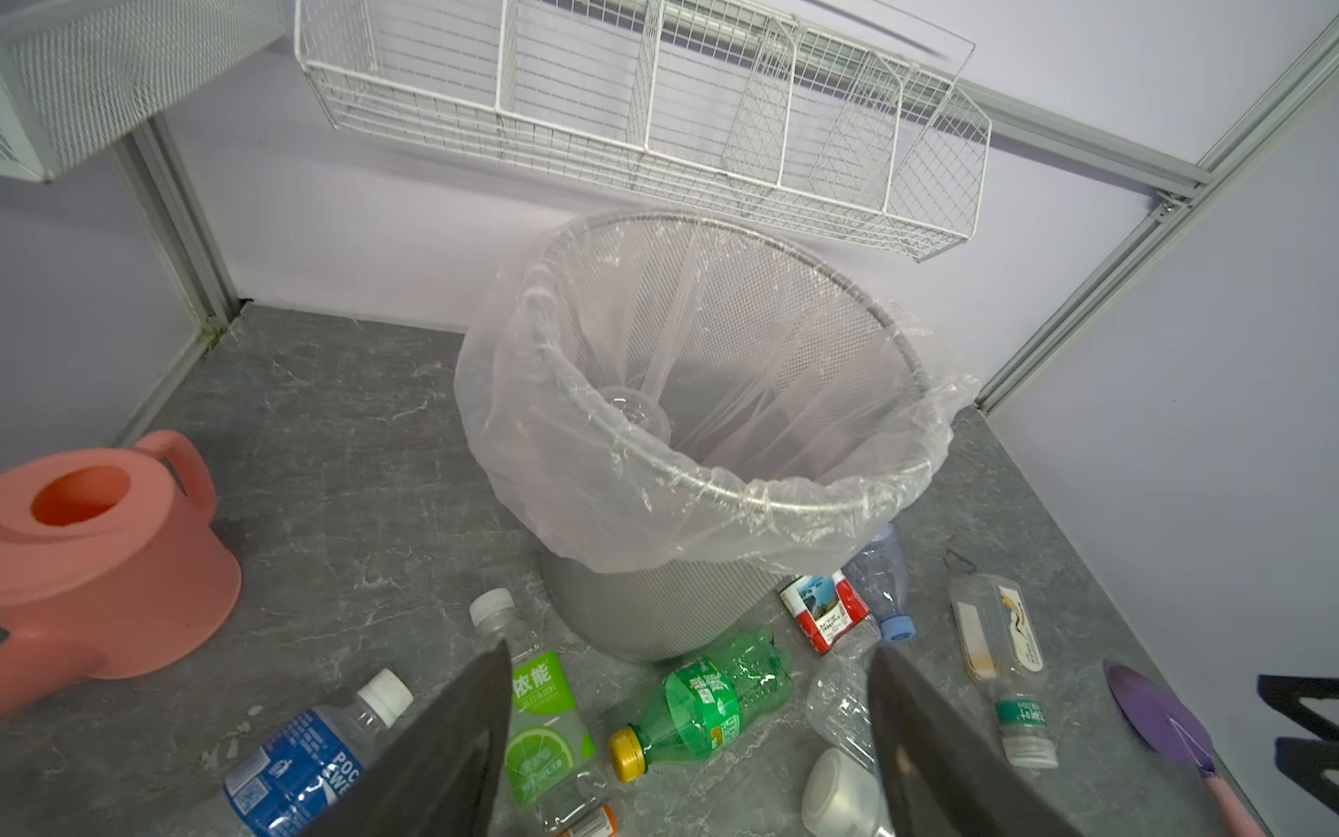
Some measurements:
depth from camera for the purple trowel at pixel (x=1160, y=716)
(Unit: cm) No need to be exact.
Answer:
It's roughly 51 cm from the lens.
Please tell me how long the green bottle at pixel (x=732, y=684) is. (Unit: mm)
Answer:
Looks like 158 mm.
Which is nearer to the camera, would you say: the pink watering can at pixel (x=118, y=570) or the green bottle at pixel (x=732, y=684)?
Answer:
The closer one is the pink watering can.
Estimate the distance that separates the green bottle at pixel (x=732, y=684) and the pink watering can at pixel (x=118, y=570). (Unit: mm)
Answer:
Roughly 393 mm.
